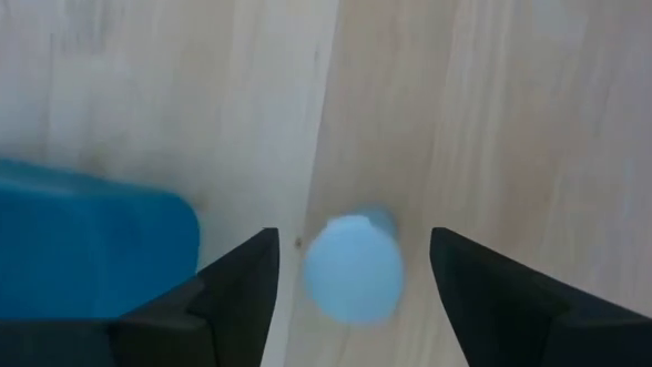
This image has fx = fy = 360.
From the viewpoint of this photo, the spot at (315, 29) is 5.9 inches away.
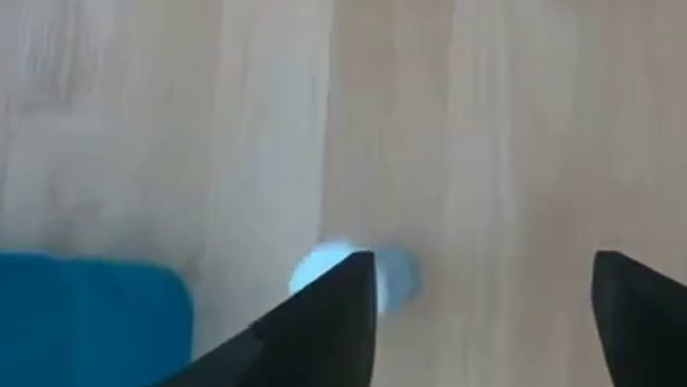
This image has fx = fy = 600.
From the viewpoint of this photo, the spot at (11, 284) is 10.6 inches away.
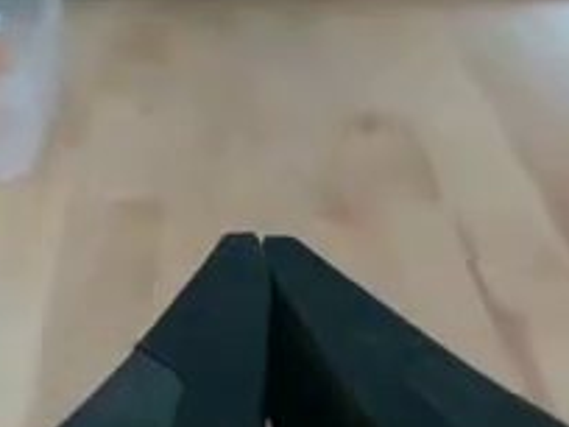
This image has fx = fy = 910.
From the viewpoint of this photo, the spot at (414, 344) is 3.1 inches away.
